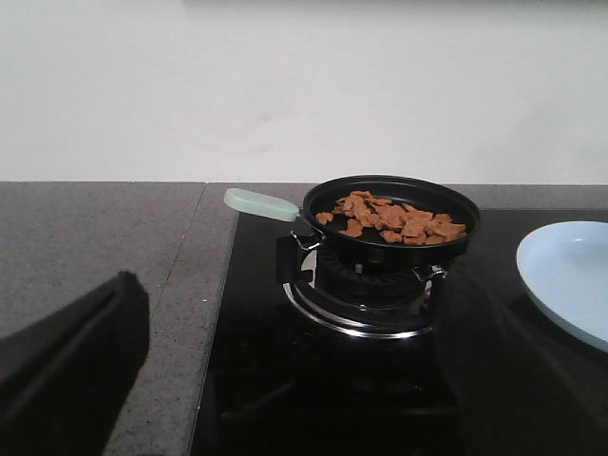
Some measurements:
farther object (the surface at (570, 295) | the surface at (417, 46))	the surface at (417, 46)
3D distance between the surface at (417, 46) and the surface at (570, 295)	36.8 cm
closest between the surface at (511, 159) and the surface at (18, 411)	the surface at (18, 411)
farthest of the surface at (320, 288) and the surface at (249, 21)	the surface at (249, 21)
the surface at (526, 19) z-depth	62.3 cm
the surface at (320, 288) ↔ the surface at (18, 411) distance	38.9 cm
